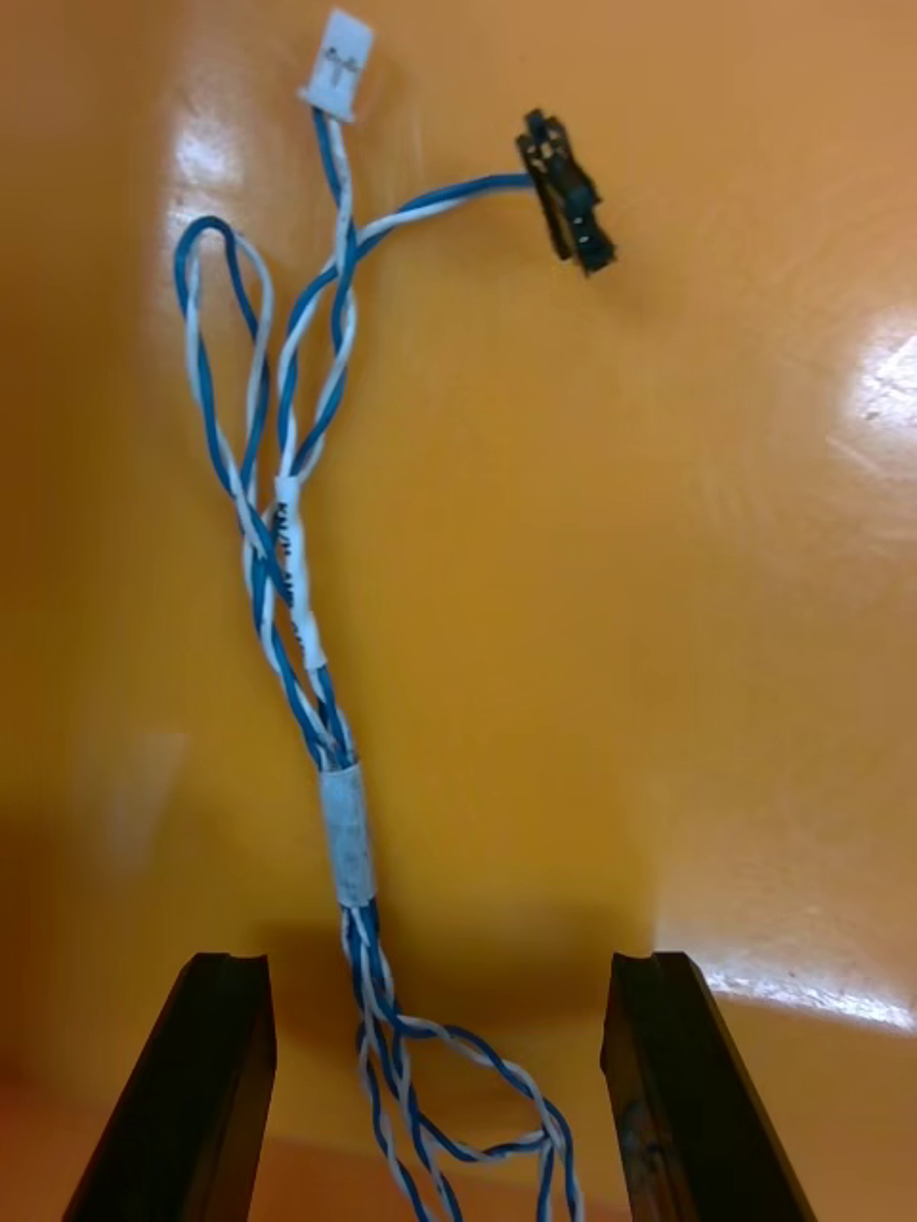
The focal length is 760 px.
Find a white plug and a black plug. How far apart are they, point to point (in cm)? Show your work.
White plug: pixel (341, 56), depth: about 7.4 cm
Black plug: pixel (566, 188), depth: about 6.8 cm
Offset in the image plane: about 2.7 cm
Depth offset = 7.4 - 6.8 = 0.6 cm
Total distance = sqrt(offset in the image plane^2 + depth offset^2) = sqrt(2.7^2 + 0.6^2) = 2.8 cm
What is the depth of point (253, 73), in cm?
7.9
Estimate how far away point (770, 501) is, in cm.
9.0
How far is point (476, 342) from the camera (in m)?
0.086
